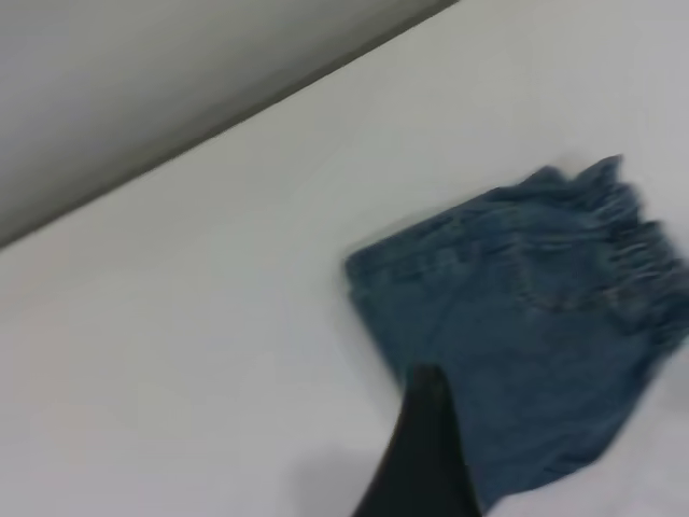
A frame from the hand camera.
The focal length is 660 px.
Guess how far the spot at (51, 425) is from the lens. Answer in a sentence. Along the camera's viewing axis, the spot at (51, 425) is 22.9 in out.
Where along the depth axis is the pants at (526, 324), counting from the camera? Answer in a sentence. The distance from the camera to the pants at (526, 324) comes out to 21.6 in.
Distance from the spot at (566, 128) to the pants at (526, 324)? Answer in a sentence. As the crow flies, the pants at (526, 324) to the spot at (566, 128) is 8.9 in.
